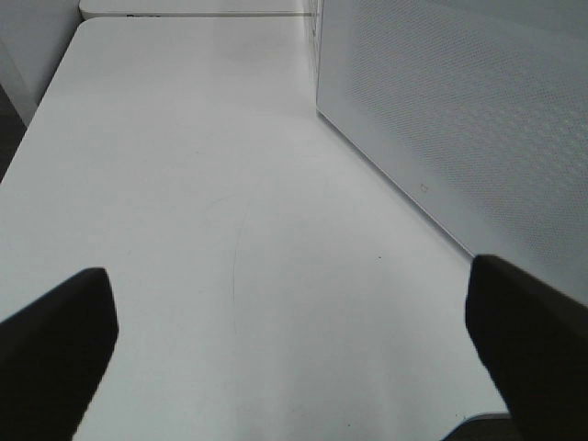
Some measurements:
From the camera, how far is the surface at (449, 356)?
35.0 cm

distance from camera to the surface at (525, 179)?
31.6 cm

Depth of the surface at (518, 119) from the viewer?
30.3 cm

